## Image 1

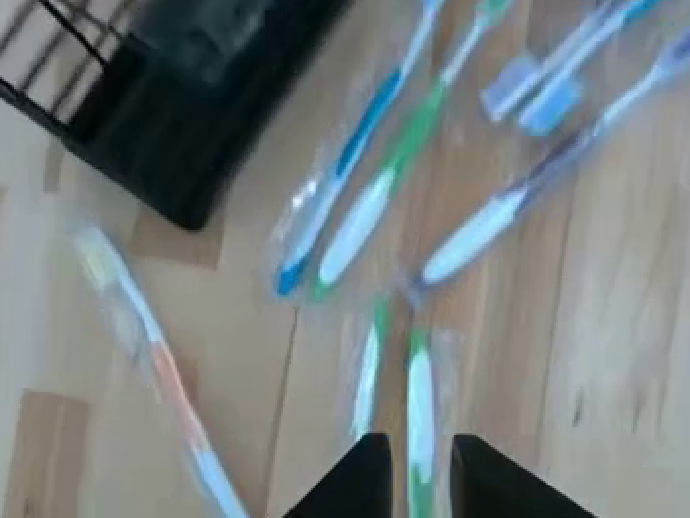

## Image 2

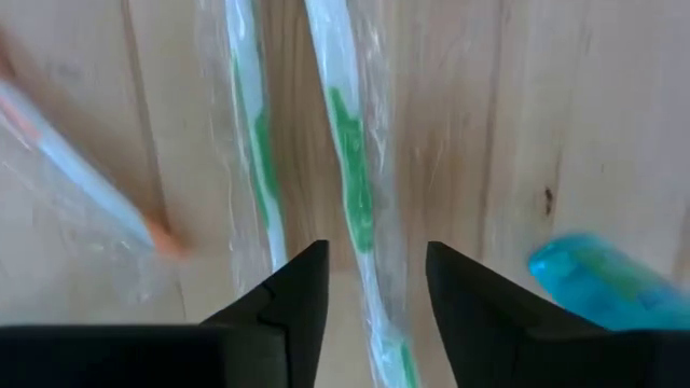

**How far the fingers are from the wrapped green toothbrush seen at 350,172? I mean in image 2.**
The distance separating the wrapped green toothbrush seen at 350,172 from the fingertips is 1.3 in.

